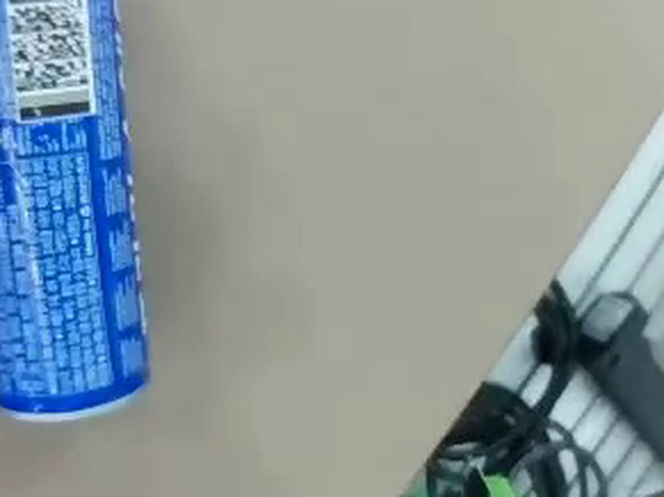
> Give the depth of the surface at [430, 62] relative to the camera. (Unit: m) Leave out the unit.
0.302
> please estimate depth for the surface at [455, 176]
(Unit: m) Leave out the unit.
0.315
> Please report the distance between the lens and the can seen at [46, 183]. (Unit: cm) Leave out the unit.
21.2
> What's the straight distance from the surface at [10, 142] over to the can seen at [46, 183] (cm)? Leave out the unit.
1.5
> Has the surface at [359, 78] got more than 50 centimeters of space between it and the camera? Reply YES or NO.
NO
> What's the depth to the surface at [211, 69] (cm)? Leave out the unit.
27.3
